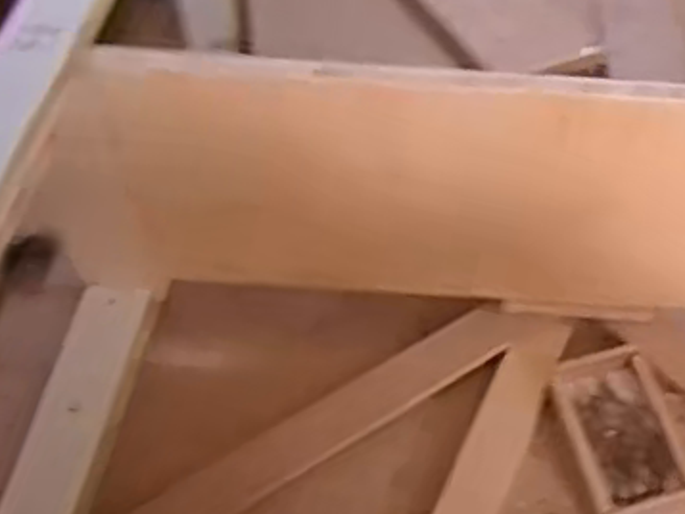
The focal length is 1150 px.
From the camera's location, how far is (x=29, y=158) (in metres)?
0.771

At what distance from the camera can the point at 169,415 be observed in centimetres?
92.7

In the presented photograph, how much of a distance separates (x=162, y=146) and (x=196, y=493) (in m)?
0.257

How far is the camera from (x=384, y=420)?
91.3 centimetres

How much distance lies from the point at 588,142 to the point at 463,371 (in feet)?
0.742

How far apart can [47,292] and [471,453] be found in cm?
42.9

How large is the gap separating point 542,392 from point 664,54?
17.03 inches

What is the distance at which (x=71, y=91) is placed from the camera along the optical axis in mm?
798

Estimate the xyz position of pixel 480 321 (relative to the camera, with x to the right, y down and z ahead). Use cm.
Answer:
(11.5, 5.3, 95.3)

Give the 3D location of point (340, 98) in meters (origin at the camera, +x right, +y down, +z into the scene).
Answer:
(0.001, -0.114, 0.849)

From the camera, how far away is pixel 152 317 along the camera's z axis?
0.959 meters

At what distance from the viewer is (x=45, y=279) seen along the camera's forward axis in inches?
43.30

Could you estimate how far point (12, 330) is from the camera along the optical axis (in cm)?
107.5

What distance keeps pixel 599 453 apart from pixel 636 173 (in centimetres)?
22.4

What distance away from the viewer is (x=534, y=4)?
44.60 inches

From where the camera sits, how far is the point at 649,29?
1.147 meters

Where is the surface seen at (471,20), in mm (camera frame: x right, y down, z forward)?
(124, -228, 1110)
